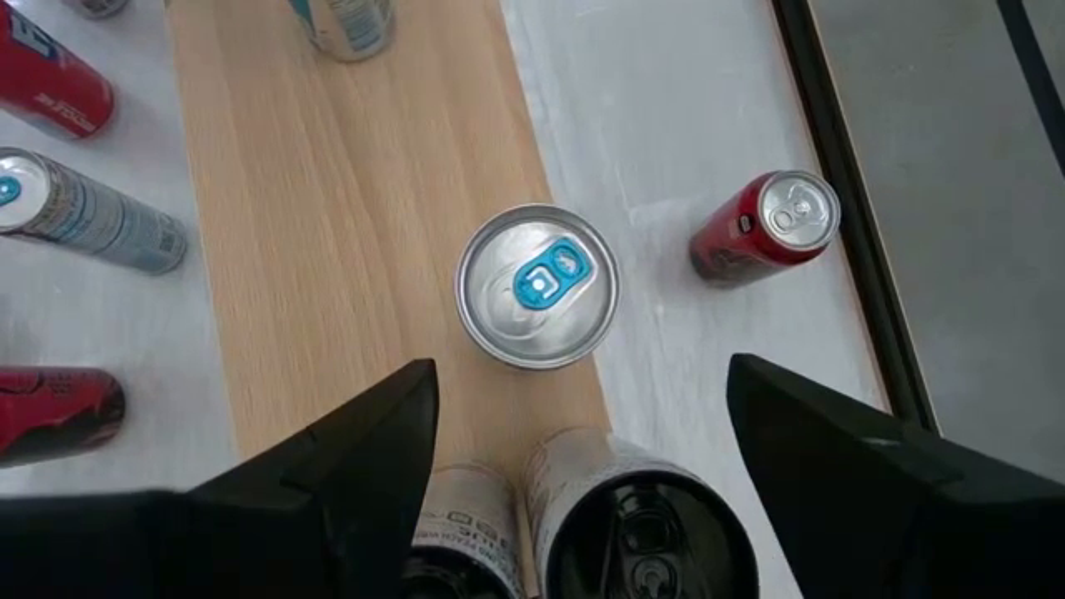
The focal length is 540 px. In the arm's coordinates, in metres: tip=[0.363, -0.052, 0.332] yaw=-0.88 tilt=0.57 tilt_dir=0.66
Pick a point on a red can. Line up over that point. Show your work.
Red can: pixel (60, 401)
Where the gripper would land: (543, 406)
Gap right in the image ≈ -0.314 m
Gap up in the image ≈ 0.003 m
Image right, in the arm's axes = (cos(yaw), sin(yaw)) = (cos(-0.88), sin(-0.88)) = (0.637, -0.771)
Image up, in the arm's axes = (-sin(yaw), cos(yaw)) = (0.771, 0.637)
Move = gap right × image right + gap up × image up = -0.314 × (0.637, -0.771) + 0.003 × (0.771, 0.637) = (-0.198, 0.244) m
Goal = tip + move = (0.363, -0.052) + (-0.198, 0.244) = (0.165, 0.192) m
Length of the move = √((-0.198)² + 0.244²) = 0.314 m
Lined up already (within 0.02 m)? 0.314 ≥ 0.02, so no
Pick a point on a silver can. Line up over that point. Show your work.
Silver can: pixel (64, 210)
Where the gripper would land: (543, 406)
Gap right in the image ≈ -0.285 m
Gap up in the image ≈ 0.114 m
Image right, in the arm's axes = (cos(yaw), sin(yaw)) = (cos(-0.88), sin(-0.88)) = (0.637, -0.771)
Image up, in the arm's axes = (-sin(yaw), cos(yaw)) = (0.771, 0.637)
Move = gap right × image right + gap up × image up = -0.285 × (0.637, -0.771) + 0.114 × (0.771, 0.637) = (-0.094, 0.292) m
Goal = tip + move = (0.363, -0.052) + (-0.094, 0.292) = (0.269, 0.240) m
Length of the move = √((-0.094)² + 0.292²) = 0.307 m
Lined up already (within 0.02 m)? 0.307 ≥ 0.02, so no
